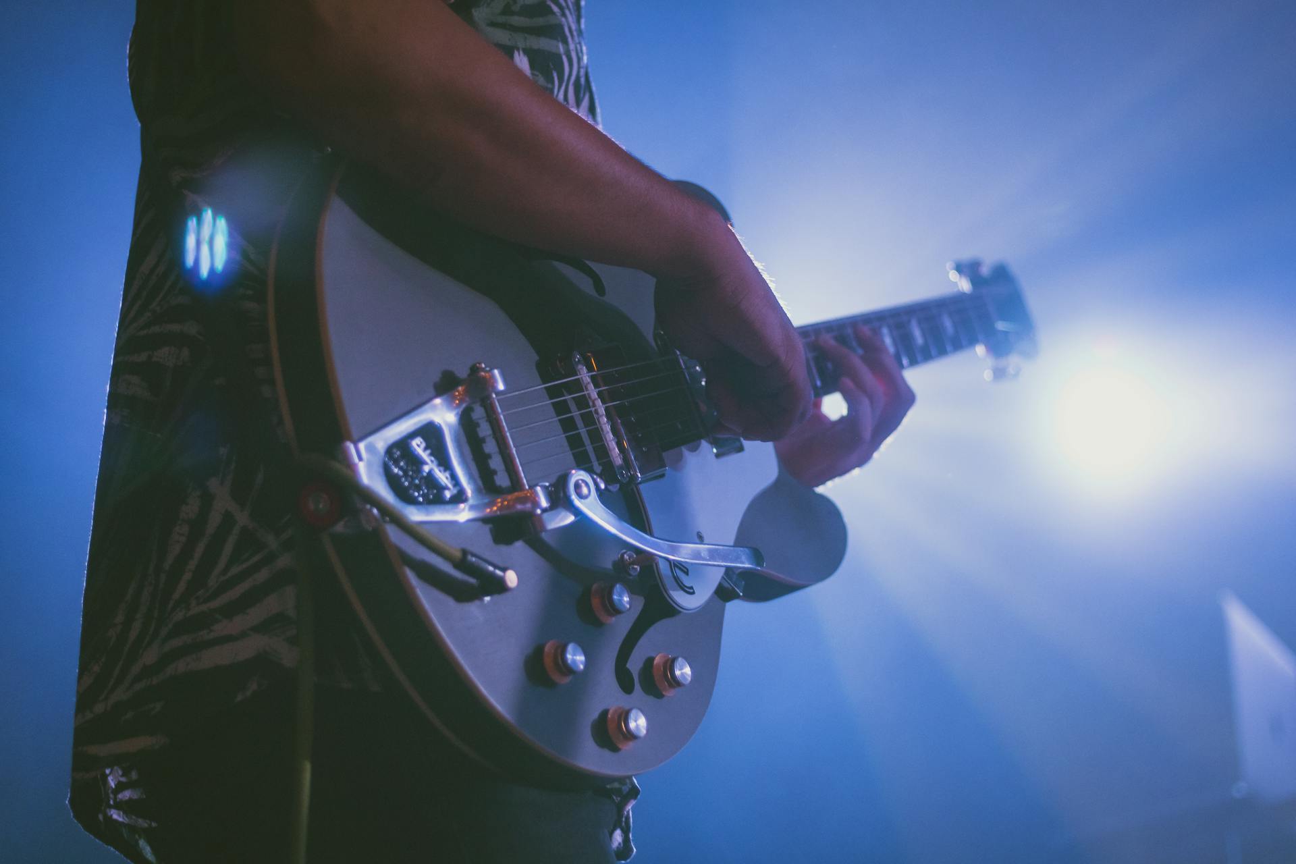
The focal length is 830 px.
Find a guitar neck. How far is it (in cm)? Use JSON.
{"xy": [904, 333], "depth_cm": 101.3}
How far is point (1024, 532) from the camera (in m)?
1.48
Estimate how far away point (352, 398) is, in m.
0.40
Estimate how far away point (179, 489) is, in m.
0.43
